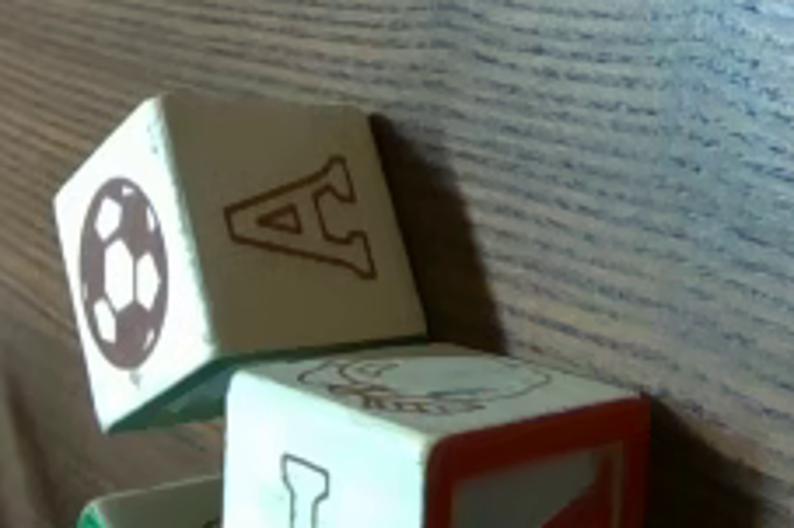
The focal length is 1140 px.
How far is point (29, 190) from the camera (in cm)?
21.6
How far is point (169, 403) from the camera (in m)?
0.124
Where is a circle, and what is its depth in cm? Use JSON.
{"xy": [124, 239], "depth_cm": 12.4}
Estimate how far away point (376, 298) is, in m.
0.127
